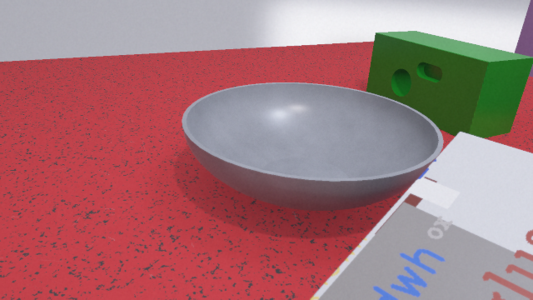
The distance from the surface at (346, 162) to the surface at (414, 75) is 6.9 inches.
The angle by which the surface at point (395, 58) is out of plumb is 0 deg.
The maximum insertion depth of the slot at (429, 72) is 0.4 inches.
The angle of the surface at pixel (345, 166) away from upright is 64 deg.
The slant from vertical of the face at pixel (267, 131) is 55 deg.
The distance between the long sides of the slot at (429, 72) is 0.6 inches.
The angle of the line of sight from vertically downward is 64 deg.
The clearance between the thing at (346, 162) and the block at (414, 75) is 4.0 inches.
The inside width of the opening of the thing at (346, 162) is 6.8 inches.
